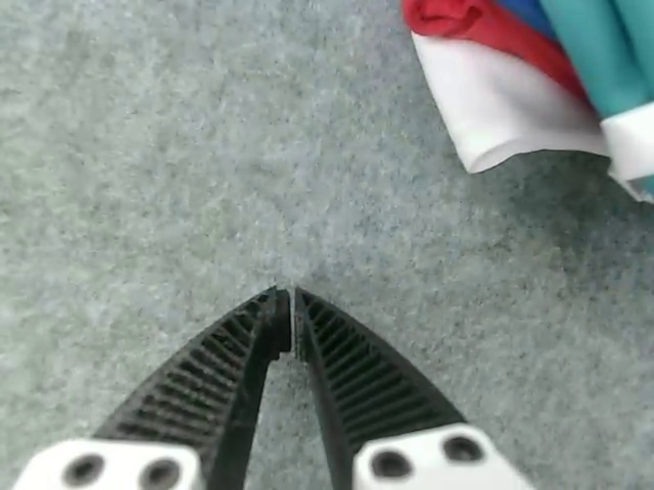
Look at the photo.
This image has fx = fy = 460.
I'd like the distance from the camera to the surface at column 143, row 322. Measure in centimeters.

13.0

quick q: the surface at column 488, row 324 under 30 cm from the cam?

yes

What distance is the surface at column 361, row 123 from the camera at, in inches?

5.4

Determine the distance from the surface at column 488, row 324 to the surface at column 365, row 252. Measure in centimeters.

4.3

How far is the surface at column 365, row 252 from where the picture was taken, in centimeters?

13.7

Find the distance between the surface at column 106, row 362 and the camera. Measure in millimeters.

129

